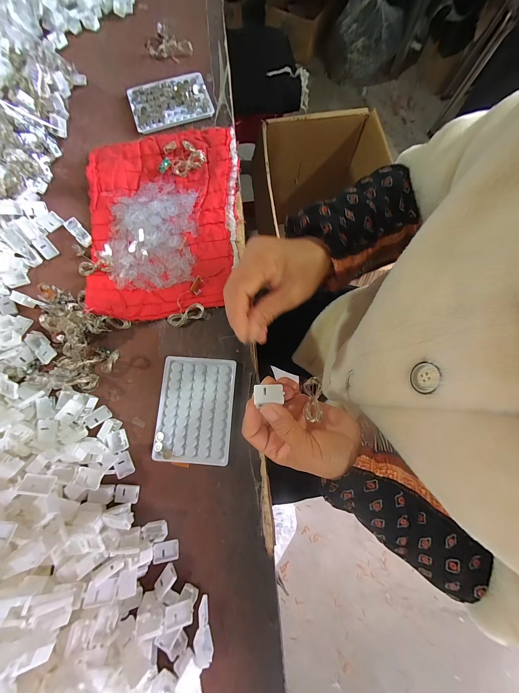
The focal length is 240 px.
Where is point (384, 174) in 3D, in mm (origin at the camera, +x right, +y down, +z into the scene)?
(142, -194, 277)

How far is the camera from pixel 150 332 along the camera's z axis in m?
0.340

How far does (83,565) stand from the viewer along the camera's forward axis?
0.236m

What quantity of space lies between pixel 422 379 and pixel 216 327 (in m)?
0.247

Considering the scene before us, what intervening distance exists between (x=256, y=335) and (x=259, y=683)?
1.226 ft

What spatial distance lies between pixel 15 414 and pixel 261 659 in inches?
15.21

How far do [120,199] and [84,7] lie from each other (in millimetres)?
432

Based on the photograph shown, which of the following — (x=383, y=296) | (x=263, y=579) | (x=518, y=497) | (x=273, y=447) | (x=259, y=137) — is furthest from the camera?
(x=259, y=137)

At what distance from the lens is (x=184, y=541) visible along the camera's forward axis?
11.44 inches

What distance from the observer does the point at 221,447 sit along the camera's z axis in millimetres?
307

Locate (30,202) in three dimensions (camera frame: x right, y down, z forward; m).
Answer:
(-0.341, -0.214, 0.364)

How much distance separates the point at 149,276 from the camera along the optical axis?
13.73 inches

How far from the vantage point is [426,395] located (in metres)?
0.185

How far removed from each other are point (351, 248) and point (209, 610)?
0.420m

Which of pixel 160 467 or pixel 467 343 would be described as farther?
pixel 160 467

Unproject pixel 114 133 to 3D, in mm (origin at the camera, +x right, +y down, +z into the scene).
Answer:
(-247, -362, 415)

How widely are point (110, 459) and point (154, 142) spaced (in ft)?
1.560

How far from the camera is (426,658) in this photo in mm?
850

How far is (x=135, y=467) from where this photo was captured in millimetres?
303

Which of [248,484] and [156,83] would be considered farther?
[156,83]

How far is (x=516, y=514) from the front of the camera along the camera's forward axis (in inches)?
5.96

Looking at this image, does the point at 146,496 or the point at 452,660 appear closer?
the point at 146,496

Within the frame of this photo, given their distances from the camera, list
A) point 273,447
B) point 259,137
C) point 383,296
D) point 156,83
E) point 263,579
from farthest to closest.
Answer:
point 259,137 > point 156,83 > point 263,579 > point 273,447 > point 383,296
